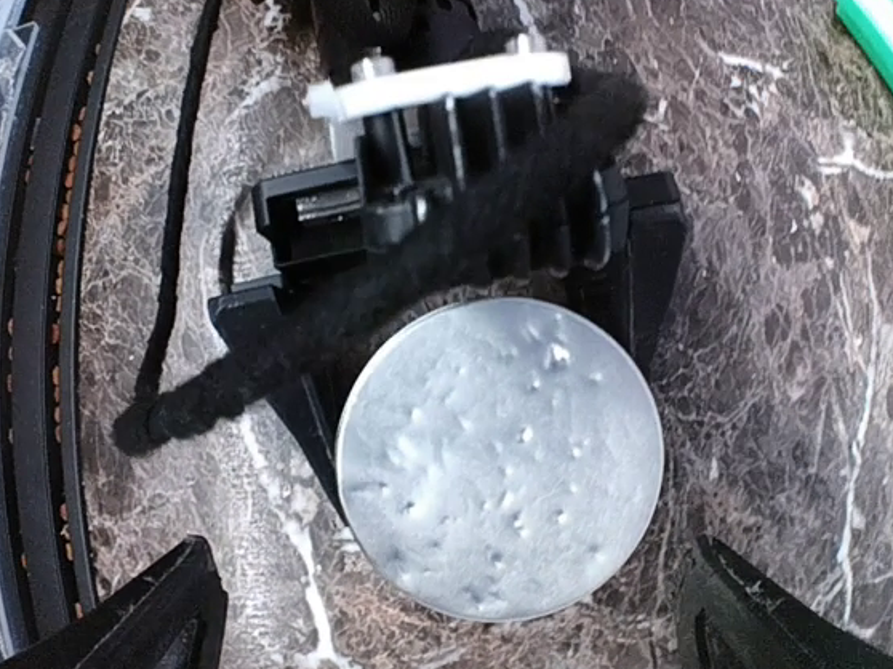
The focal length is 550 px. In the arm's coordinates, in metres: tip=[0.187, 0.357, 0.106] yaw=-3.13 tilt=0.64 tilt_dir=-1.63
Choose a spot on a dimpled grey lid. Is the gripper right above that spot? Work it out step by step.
Dimpled grey lid: at (500, 436)
Spot straight below the gripper: (443, 540)
Gap right in the picture ≈ 0.014 m
Gap up in the picture ≈ 0.025 m
Picture right, in the arm's axes = (cos(yaw), sin(yaw)) = (cos(-3.13), sin(-3.13)) = (-1.000, -0.012)
Picture up, in the arm's axes = (-sin(yaw), cos(yaw)) = (0.012, -1.000)
Move = gap right × picture right + gap up × picture up = 0.014 × (-1.000, -0.012) + 0.025 × (0.012, -1.000) = (-0.014, -0.025) m
Goal = tip + move = (0.187, 0.357) + (-0.014, -0.025) = (0.173, 0.332) m
Length of the move = √((-0.014)² + (-0.025)²) = 0.029 m
Lined up (within 0.02 m)? 0.029 ≥ 0.02, so no
